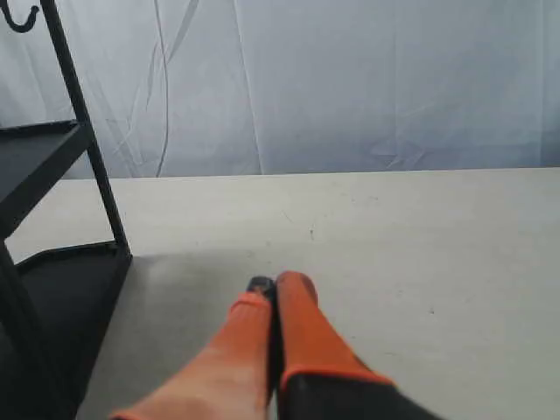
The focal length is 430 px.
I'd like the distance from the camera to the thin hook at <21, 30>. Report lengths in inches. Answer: 29.9
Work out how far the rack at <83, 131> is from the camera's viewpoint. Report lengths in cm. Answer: 43.2
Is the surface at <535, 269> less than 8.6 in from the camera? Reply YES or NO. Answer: NO
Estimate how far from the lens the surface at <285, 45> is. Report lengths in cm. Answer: 71.5
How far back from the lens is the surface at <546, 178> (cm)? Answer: 58.2
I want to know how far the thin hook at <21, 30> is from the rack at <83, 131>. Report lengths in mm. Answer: 471
